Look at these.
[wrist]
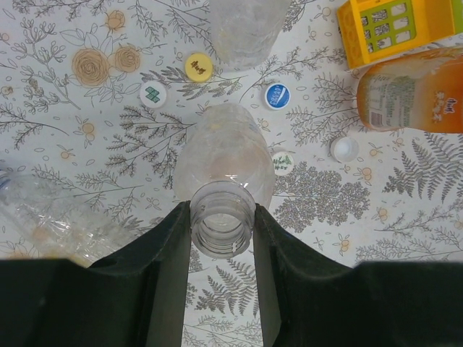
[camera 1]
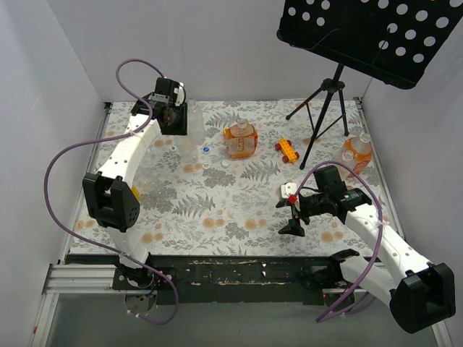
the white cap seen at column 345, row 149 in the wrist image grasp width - 3.2 centimetres
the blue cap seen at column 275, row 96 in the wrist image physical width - 2.7 centimetres
